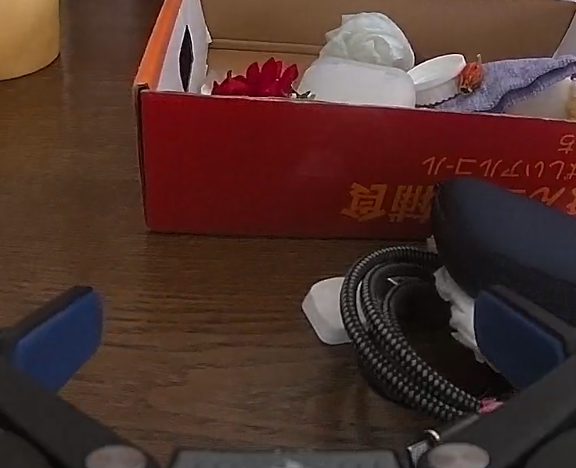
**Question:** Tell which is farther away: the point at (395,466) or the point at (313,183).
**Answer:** The point at (313,183)

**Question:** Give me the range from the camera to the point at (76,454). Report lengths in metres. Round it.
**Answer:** 0.06m

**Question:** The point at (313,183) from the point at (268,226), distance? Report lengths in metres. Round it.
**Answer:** 0.03m

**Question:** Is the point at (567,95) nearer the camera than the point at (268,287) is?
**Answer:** No

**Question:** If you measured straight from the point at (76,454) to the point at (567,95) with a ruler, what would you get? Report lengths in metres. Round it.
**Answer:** 0.32m

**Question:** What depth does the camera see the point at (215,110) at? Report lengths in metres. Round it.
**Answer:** 0.21m

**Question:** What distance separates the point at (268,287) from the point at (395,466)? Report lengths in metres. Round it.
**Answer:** 0.18m

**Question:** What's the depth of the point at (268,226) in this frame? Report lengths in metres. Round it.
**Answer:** 0.25m

